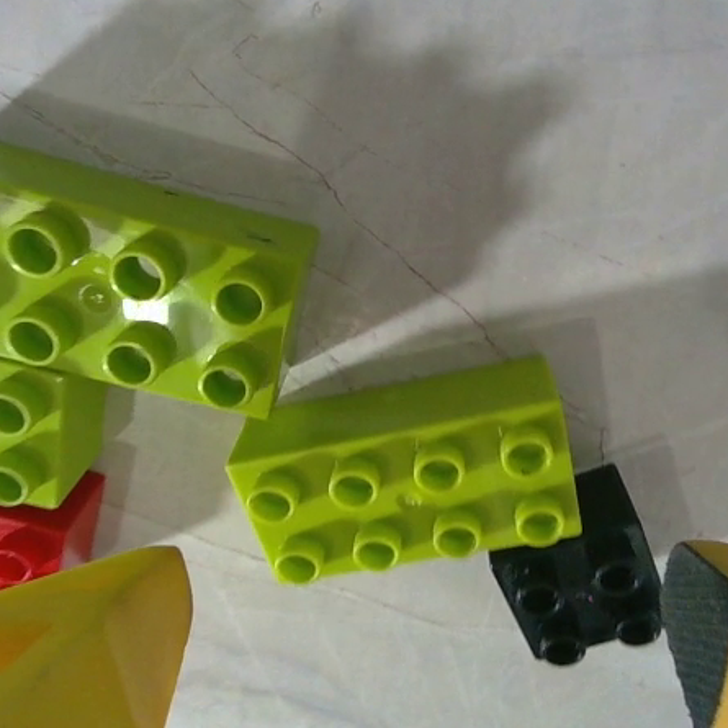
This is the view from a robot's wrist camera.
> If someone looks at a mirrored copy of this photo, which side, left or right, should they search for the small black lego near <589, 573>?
Left.
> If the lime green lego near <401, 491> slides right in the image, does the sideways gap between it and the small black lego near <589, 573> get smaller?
Yes.
